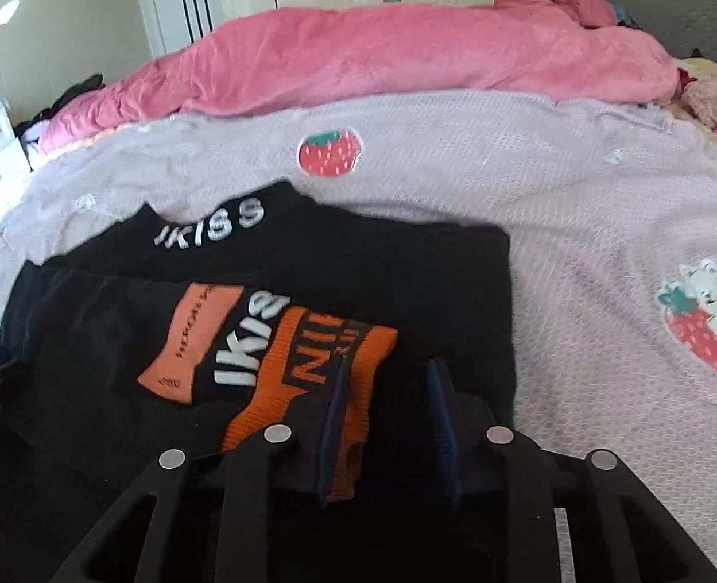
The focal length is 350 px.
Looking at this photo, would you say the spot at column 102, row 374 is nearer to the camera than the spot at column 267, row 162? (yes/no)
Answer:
Yes.
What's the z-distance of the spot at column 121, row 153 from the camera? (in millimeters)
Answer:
402mm.
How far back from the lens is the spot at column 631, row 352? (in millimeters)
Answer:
135mm.
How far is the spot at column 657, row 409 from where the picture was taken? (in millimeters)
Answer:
111mm.
